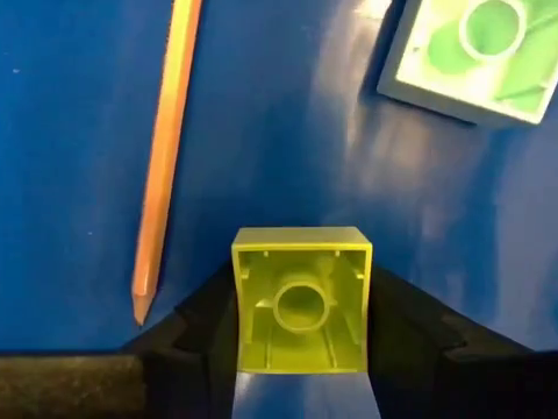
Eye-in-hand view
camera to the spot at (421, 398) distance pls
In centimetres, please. Roughly 6.7 centimetres.
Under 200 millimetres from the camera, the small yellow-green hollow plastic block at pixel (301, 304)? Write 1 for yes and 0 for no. 1
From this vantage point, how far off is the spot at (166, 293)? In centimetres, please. It's roughly 10.7 centimetres from the lens.
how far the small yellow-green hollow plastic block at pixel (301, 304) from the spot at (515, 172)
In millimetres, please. roughly 65 millimetres
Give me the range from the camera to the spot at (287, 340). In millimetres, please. Approximately 89 millimetres.
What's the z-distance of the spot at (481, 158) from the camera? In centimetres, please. 9.8 centimetres or so.
